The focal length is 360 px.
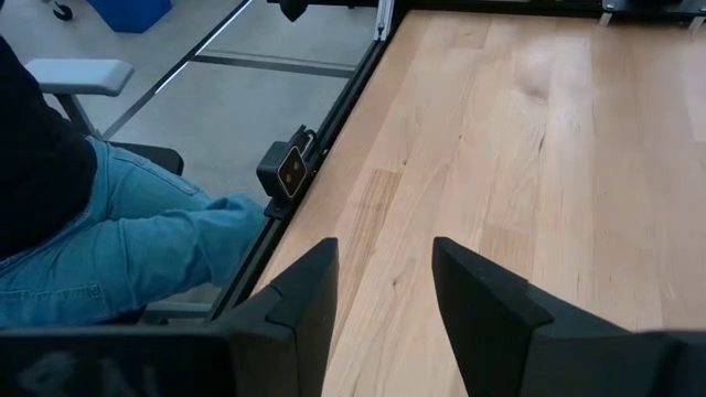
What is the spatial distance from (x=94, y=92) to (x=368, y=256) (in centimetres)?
69.9

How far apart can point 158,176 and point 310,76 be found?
1.50 meters

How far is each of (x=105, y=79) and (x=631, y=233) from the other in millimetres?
881

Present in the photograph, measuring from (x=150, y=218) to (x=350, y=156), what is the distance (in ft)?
1.34

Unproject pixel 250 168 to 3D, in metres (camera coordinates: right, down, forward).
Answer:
(-0.450, -0.139, 1.626)

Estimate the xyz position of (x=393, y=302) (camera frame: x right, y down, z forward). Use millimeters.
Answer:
(38, 91, 314)

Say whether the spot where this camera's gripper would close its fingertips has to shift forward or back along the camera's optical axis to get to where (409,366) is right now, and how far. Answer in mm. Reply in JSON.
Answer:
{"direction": "forward", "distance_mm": 172}

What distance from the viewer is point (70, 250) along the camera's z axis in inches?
21.45

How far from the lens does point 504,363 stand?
6.7 centimetres

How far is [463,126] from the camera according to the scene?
437mm

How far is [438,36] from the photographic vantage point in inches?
22.34

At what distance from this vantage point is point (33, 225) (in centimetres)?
51.3

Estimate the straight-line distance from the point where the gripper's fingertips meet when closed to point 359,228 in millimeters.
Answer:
257

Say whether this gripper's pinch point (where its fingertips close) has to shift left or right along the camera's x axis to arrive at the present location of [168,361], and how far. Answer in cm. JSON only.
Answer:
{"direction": "left", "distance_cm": 2.8}

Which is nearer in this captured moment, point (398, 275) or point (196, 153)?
point (398, 275)

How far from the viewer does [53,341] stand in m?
0.03

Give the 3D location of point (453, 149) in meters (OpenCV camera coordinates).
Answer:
(0.120, -0.057, 0.415)

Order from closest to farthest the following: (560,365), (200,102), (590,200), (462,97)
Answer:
(560,365) → (590,200) → (462,97) → (200,102)

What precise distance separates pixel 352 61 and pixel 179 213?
5.503ft

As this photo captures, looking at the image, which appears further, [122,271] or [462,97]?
[122,271]

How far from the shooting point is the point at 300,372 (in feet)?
0.20

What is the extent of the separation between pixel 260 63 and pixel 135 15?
3.826ft

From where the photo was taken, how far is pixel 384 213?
0.37m

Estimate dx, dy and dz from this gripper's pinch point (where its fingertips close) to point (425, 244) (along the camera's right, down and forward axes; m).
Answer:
(0.062, 0.025, 0.236)

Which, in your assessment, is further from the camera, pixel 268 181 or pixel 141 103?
pixel 141 103

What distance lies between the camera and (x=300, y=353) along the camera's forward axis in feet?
0.20

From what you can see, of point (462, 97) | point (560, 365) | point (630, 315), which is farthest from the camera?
point (462, 97)
